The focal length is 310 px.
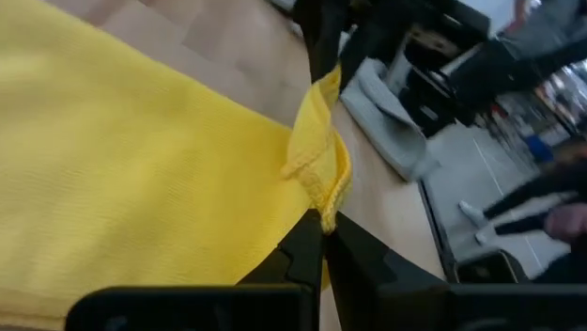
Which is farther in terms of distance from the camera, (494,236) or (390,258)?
(494,236)

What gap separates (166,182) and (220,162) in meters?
0.036

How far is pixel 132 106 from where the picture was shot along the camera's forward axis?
16.2 centimetres

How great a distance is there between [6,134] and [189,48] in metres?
0.136

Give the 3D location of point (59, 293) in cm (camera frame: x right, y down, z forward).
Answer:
(-8.2, 4.5, 10.6)

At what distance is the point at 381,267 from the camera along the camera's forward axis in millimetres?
64

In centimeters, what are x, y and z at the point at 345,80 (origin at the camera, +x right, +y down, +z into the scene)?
(3.2, -5.2, 18.7)

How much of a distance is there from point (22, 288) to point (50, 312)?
0.012 meters

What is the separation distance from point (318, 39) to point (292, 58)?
136 millimetres

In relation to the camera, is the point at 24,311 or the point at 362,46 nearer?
the point at 24,311

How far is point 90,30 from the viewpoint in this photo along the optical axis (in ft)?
0.551

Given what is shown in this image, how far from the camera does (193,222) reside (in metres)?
0.149

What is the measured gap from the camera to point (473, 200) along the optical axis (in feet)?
8.492

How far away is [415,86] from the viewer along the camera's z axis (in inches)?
22.42

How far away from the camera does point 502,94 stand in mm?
598

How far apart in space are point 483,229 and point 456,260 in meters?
2.450

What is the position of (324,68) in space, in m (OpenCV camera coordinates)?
(0.019, -0.059, 0.186)

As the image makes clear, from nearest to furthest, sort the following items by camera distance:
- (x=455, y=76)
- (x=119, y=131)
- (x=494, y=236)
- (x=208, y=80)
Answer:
(x=119, y=131) → (x=208, y=80) → (x=455, y=76) → (x=494, y=236)

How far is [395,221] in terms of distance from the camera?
267 mm

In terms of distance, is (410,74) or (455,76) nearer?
(410,74)

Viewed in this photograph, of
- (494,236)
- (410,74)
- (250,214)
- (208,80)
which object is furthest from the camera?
(494,236)

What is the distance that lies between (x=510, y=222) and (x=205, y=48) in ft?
8.819

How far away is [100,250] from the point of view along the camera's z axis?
0.393ft
